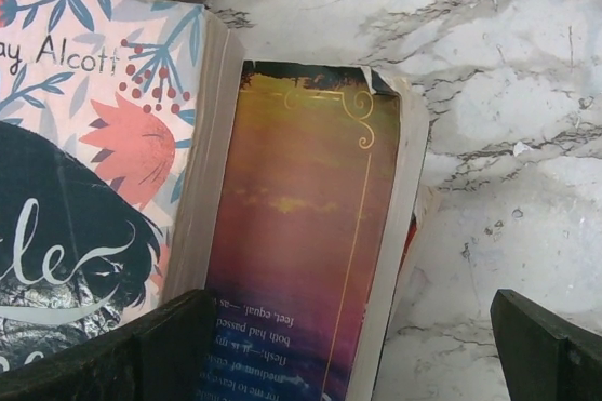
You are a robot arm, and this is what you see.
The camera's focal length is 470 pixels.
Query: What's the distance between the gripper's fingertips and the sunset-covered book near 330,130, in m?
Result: The sunset-covered book near 330,130 sits 0.053 m from the gripper's fingertips.
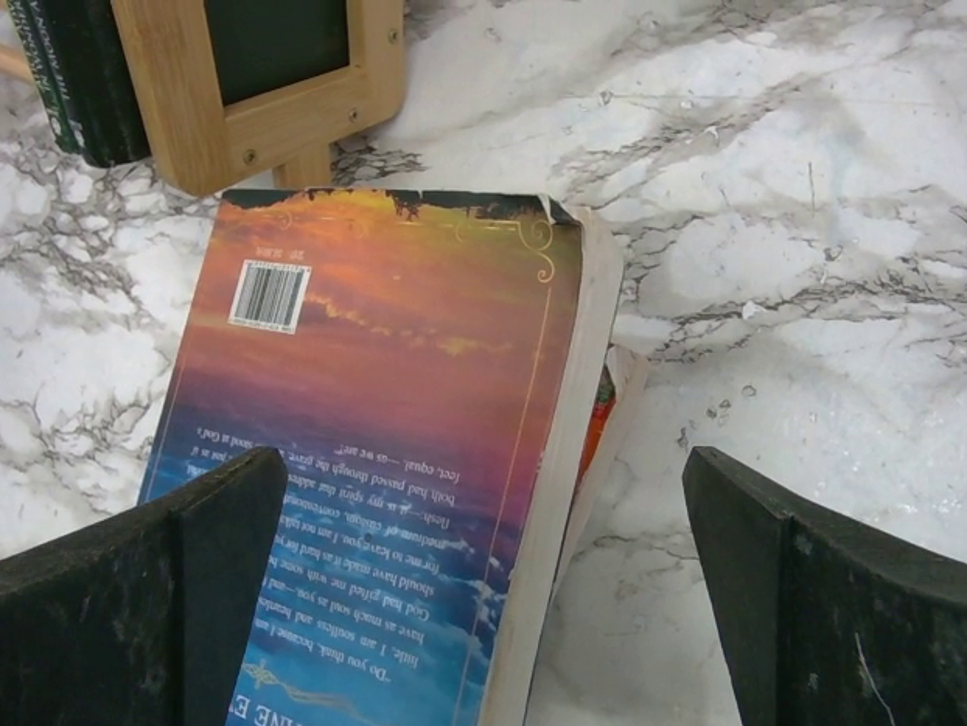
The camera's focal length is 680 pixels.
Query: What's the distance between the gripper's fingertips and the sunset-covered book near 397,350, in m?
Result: The sunset-covered book near 397,350 sits 0.065 m from the gripper's fingertips.
